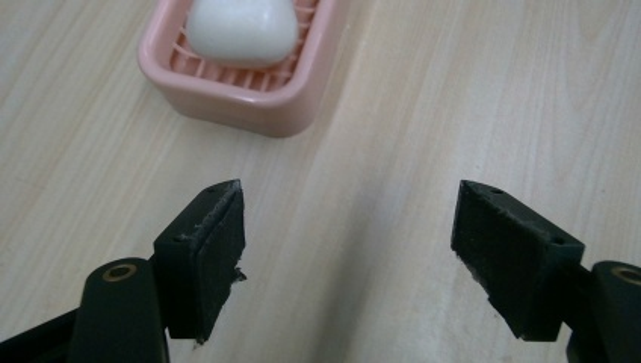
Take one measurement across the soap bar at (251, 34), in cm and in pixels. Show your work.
True size ≈ 4.8 cm
Edge pixels: (186, 34), (297, 34)
Size in the image = 297 − 186 = 111 px
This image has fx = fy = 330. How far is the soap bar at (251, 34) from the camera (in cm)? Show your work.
Depth = focal length × true size ÷ size in the image = 330 × 4.8 ÷ 111 = 14.3 cm
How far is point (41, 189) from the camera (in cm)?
17.2
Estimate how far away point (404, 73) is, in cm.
17.8
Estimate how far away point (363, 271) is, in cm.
15.5
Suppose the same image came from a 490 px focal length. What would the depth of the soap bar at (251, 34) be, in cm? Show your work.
Depth = focal length × true size ÷ size in the image = 490 × 4.8 ÷ 111 = 21.2 cm
